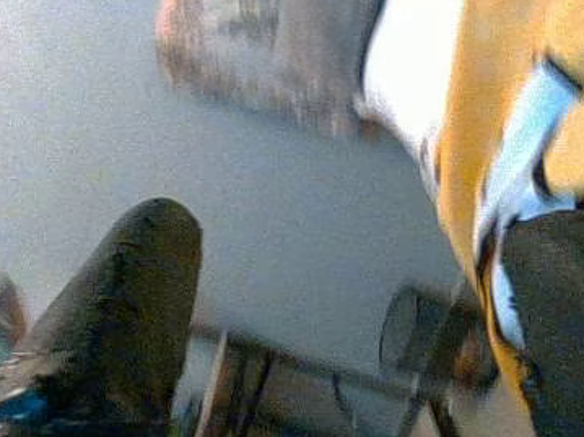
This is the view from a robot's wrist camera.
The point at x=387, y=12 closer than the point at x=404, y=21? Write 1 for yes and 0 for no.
0
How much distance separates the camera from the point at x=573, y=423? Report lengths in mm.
79
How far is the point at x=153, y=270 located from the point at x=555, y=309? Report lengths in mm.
52
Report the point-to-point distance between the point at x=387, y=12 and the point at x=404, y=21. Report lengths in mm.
177
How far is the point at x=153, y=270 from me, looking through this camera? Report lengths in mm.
83
